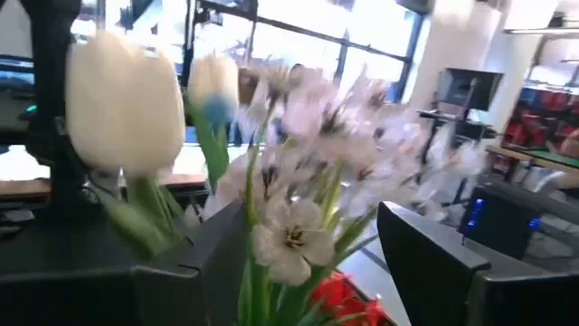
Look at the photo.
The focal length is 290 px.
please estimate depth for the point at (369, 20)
4.16 m
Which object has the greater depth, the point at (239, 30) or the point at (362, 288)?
The point at (239, 30)
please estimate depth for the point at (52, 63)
0.46 m
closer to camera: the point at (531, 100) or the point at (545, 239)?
The point at (545, 239)
